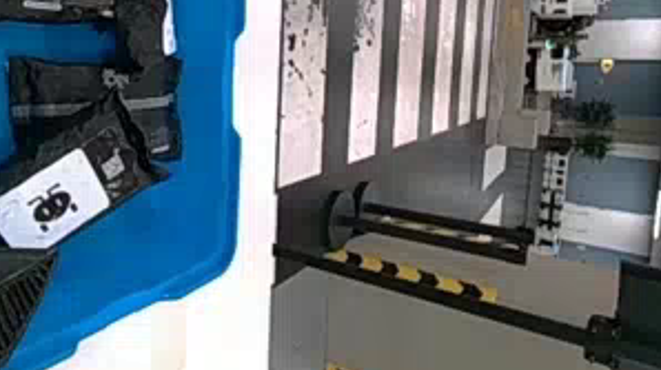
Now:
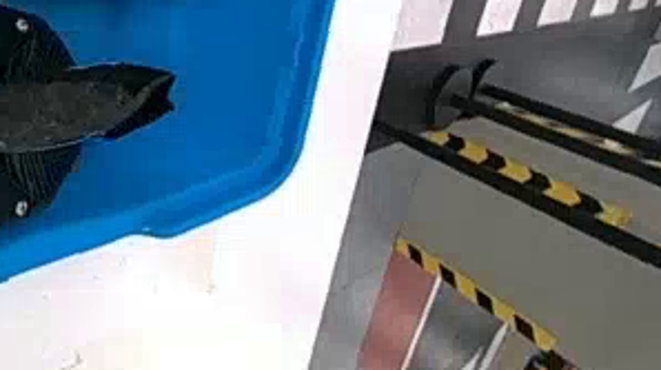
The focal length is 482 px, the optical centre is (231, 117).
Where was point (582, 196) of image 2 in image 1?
[463, 284]
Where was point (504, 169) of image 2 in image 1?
[399, 273]
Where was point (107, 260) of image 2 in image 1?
[120, 349]
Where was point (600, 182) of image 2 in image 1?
[474, 270]
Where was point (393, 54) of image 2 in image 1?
[282, 190]
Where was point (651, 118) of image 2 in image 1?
[507, 209]
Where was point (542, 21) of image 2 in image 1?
[396, 143]
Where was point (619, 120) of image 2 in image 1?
[484, 215]
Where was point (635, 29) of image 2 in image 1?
[469, 139]
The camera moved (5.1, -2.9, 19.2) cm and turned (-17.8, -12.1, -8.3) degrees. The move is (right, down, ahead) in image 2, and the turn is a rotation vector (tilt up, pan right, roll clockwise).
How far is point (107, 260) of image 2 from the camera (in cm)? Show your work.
Match in image 1: (120, 349)
Lens distortion: small
Without the rotation = (120, 349) rotated by (17.8, 12.1, 8.3) degrees = (211, 171)
Parallax in x = 211 − 107 = 104 px
Pixels from centre = 211 − 231 = -20 px
Depth = (focal length × move right − pixels from centre × move ahead) ÷ parallax = (482 × 5.1 − (-20) × 19.2) ÷ 104 = (2458.2 − (-384)) ÷ 104 = 2842.2 ÷ 104 = 27.3 cm
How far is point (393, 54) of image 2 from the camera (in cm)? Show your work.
Match in image 1: (282, 190)
Lens distortion: small
Without the rotation = (282, 190) rotated by (17.8, 12.1, 8.3) degrees = (389, 54)
Parallax in x = 389 − 393 = -4 px, too small to triangulate
Depth ≈ 185.7 cm
